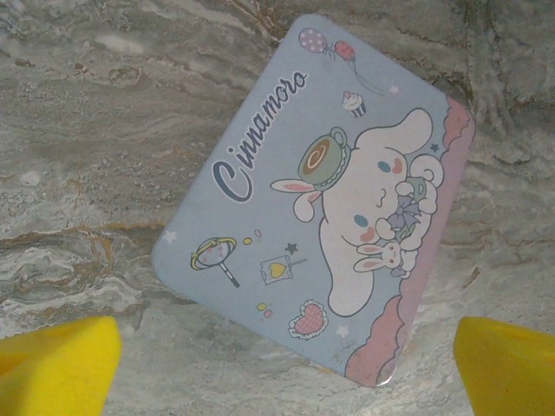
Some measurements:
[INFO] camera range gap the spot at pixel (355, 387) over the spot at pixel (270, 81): 1.9 inches.
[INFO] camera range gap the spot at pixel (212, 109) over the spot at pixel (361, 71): 2.1 inches.
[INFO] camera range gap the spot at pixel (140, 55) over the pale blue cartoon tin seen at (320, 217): 3.0 inches.
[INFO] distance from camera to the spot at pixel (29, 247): 8.1 inches.
